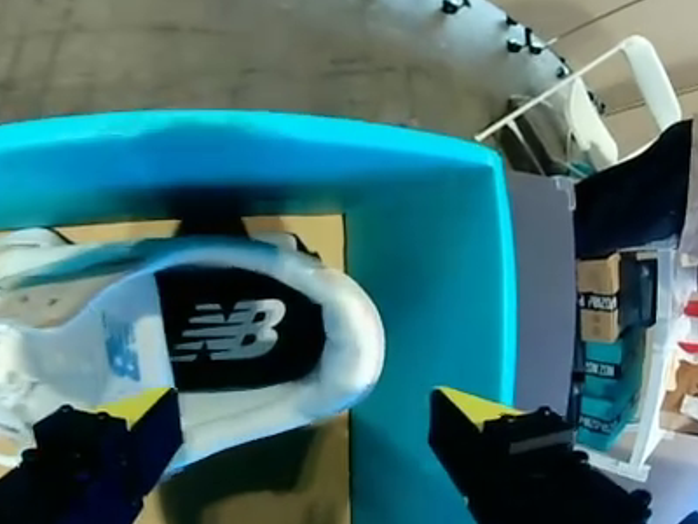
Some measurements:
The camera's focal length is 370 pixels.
What's the camera's distance to the spot at pixel [423, 510]? In cm, please. Answer in JSON.

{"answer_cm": 16.9}

Let me check the distance from the spot at pixel [360, 388] to the spot at pixel [461, 413]. In cm, please. Answer in JSON.

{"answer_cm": 3.7}

Say whether the spot at pixel [388, 7] sits closer to the lens than the spot at pixel [461, 413] does. Answer in JSON.

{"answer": false}

Which lies at the greater depth: the spot at pixel [360, 388] or the spot at pixel [424, 390]? Answer in JSON.

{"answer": "spot at pixel [424, 390]"}

Can you tell how far the spot at pixel [398, 406] is from the camera? In cm, please. Answer in JSON.

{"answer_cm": 19.5}

What distance separates the spot at pixel [243, 350] from the camera? In cm, please. Answer in JSON.

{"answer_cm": 17.2}

Next, the distance between the spot at pixel [388, 7] and the spot at pixel [424, 390]. In cm, please. Answer in JSON.

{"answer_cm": 154.3}

What's the distance between the spot at pixel [398, 406] and the spot at pixel [423, 510]? In cm, please. Answer in JSON.

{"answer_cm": 6.5}

